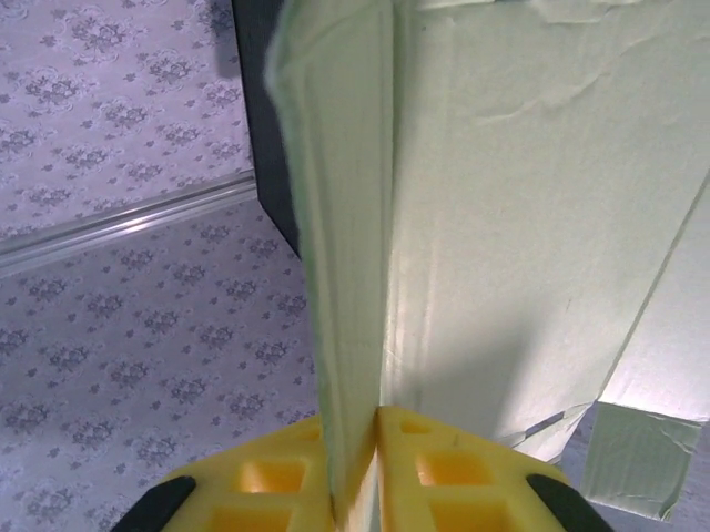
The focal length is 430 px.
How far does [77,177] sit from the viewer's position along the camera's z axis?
0.602 metres

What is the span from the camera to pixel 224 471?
0.067 metres

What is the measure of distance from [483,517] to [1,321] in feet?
2.516

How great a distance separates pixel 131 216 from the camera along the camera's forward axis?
0.704 m

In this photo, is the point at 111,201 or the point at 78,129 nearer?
the point at 78,129

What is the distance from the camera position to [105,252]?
691 millimetres

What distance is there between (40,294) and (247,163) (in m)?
0.379

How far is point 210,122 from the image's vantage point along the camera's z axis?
63.5 centimetres

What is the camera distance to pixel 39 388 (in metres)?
0.589

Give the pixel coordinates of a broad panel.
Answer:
(533, 223)

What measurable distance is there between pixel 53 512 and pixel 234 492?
2.141 ft

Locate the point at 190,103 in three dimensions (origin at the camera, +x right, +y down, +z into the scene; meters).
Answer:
(-0.227, -0.223, 0.588)

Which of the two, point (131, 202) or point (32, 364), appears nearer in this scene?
point (32, 364)

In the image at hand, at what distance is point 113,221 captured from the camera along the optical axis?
2.274 feet

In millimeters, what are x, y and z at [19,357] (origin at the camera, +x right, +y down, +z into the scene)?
(-472, 127, 600)

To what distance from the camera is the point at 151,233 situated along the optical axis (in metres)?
0.722

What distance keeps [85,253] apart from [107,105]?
26.5cm

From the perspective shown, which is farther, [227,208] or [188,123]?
[227,208]
